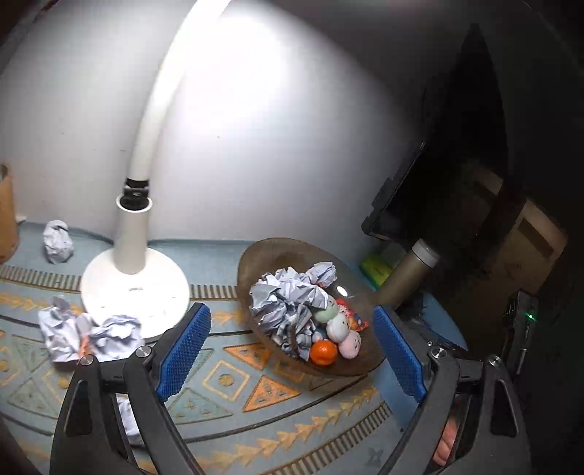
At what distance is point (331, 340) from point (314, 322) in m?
0.04

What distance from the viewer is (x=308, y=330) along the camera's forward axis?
305mm

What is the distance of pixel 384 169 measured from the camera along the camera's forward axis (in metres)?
0.45

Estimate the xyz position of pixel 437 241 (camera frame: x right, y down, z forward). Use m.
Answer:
(0.354, -0.006, 0.454)

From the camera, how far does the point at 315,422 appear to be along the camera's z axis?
0.22 m

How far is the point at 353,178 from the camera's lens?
0.43 m

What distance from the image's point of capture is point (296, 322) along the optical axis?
273 mm

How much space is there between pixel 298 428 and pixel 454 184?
50.8 centimetres

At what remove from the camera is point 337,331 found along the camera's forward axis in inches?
11.86

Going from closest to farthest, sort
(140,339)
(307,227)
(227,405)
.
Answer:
(140,339) < (227,405) < (307,227)

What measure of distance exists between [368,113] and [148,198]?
15.16 inches

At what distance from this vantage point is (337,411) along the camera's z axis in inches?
9.61

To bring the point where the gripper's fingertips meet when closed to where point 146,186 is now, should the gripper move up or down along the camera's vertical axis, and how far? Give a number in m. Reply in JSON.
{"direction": "up", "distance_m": 0.100}

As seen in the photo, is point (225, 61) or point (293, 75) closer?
point (225, 61)

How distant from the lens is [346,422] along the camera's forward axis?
0.762 ft

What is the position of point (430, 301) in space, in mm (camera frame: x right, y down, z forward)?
(404, 164, 538)

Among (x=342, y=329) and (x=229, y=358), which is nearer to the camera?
(x=229, y=358)

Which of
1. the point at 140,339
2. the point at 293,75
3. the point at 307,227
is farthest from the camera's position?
the point at 307,227

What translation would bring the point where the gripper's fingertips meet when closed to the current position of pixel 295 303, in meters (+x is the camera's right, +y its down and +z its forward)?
(0.008, 0.044, 0.158)

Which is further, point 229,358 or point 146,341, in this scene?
point 229,358

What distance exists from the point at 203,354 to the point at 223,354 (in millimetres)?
28

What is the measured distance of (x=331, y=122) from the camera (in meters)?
0.33

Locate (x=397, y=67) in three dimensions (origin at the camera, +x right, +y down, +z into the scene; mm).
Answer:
(205, -336, 290)

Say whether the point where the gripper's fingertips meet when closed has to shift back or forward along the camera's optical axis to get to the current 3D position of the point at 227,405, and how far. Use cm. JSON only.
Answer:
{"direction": "forward", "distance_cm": 6.8}

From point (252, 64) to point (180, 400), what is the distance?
0.41 metres

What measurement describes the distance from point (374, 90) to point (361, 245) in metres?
0.41

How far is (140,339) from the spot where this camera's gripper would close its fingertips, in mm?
159
